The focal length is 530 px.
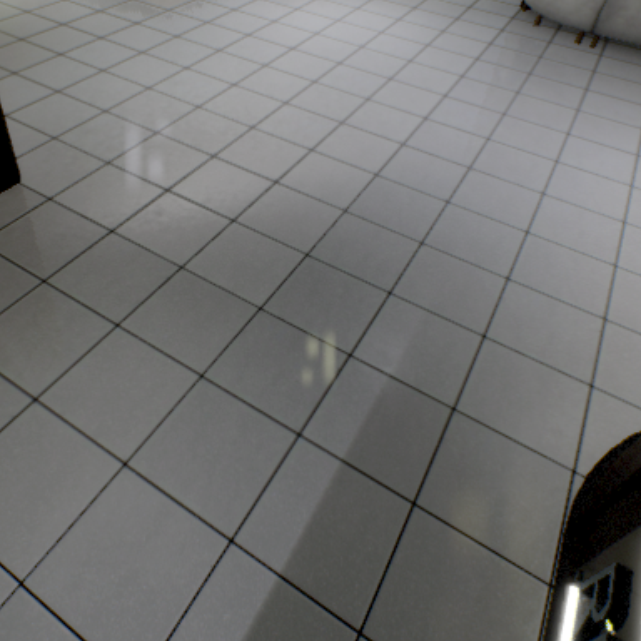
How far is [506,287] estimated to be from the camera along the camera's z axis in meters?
3.09

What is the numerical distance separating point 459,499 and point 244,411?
903mm

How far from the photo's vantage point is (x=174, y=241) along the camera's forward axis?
2.91 meters

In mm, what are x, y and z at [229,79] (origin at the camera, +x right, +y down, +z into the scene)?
(-779, -2066, 4311)

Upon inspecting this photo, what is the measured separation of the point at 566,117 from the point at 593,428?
10.1 ft

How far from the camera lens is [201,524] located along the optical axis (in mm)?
1971

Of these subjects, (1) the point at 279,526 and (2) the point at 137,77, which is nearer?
(1) the point at 279,526

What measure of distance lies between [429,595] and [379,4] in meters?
6.15

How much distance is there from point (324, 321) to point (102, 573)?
57.1 inches

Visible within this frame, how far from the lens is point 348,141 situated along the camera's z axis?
3.90 metres

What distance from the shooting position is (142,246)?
2.84 metres

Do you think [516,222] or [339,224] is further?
[516,222]

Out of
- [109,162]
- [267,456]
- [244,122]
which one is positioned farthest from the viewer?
[244,122]

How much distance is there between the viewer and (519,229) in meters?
3.47

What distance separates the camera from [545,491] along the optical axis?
91.5 inches

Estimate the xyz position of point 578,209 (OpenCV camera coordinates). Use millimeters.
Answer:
(1654, -751, 3714)

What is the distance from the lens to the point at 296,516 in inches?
81.1

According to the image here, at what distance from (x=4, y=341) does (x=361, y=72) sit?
3.83 metres

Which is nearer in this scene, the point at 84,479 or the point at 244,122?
the point at 84,479

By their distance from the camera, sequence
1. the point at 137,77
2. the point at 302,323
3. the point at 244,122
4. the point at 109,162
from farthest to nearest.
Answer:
the point at 137,77 > the point at 244,122 > the point at 109,162 > the point at 302,323

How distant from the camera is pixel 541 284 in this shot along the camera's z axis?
315cm

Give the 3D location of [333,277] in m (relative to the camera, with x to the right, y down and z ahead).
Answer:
(0.05, -0.24, 2.92)

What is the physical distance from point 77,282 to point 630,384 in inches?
107
